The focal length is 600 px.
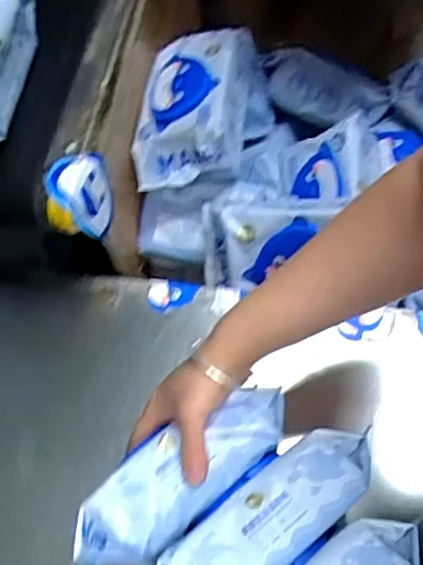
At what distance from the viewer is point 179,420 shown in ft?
1.546

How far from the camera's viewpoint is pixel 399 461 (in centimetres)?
113.9

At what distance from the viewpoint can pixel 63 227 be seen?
62.5cm

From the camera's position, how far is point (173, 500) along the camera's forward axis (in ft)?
1.457

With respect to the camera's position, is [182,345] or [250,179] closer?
[182,345]

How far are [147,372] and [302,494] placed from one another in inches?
9.93

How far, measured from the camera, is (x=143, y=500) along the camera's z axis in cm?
44.3

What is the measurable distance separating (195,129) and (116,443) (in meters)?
0.373

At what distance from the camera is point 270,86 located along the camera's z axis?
3.013ft

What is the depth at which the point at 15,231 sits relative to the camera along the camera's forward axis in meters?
0.673

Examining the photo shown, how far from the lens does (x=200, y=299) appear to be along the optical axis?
0.669 m

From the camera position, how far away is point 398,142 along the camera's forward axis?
33.16 inches

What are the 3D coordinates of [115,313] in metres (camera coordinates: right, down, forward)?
(-0.106, 0.039, 0.674)

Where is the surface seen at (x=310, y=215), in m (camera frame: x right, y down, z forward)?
(0.107, -0.066, 0.656)

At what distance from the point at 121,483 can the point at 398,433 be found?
0.829 meters

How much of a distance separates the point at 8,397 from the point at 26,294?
12.9 cm

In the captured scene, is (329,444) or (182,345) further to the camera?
(182,345)

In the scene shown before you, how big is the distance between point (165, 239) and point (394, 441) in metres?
0.646

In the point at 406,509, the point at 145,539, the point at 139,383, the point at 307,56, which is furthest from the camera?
the point at 307,56

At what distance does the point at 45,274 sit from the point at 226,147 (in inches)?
10.19

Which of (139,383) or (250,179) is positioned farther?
(250,179)

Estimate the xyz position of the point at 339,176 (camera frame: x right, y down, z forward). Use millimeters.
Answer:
(158, -122, 766)

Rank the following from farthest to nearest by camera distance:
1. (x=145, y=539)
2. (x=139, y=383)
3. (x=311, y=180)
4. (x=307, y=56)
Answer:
1. (x=307, y=56)
2. (x=311, y=180)
3. (x=139, y=383)
4. (x=145, y=539)
